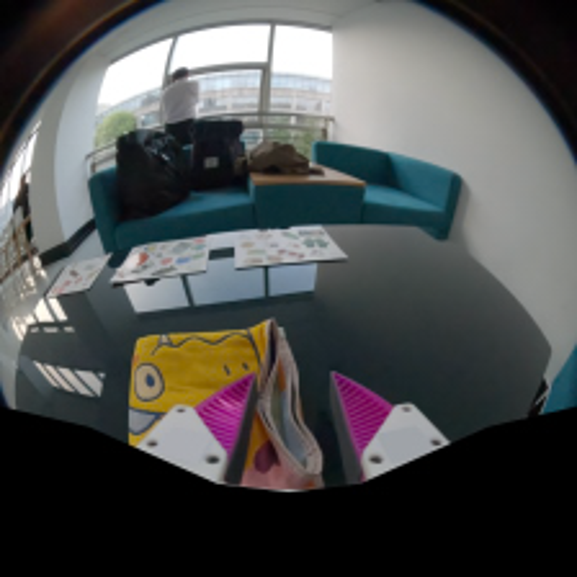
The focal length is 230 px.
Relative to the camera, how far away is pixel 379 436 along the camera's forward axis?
75mm

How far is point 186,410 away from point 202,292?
0.833 feet

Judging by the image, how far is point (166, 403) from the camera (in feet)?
0.527

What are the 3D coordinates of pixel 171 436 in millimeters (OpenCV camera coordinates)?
(-50, 64, 70)

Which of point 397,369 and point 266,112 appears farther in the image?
point 266,112

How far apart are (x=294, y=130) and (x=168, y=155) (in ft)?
6.961

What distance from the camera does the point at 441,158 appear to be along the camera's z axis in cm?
96.4

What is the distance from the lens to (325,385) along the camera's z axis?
0.213 m

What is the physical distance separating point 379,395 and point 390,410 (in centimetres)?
12.6

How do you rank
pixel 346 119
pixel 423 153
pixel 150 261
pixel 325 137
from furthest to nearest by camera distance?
pixel 325 137 > pixel 346 119 > pixel 423 153 > pixel 150 261

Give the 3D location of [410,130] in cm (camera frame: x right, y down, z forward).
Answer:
(87.4, -113.1, 112.0)

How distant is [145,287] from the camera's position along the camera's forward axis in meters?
0.330

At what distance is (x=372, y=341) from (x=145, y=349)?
262mm

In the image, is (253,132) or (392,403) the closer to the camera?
(392,403)

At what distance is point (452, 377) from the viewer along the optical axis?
8.14 inches

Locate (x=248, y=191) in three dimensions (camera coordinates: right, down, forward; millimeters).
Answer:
(-181, -430, 937)

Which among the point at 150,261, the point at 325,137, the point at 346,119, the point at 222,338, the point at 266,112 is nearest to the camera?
the point at 222,338

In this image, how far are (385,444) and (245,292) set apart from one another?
28.7 cm

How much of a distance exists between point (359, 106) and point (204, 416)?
2.508m

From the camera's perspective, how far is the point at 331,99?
2043mm

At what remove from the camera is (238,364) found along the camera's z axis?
0.199 metres

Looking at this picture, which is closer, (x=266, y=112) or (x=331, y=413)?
(x=331, y=413)

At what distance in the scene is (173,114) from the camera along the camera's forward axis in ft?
4.061
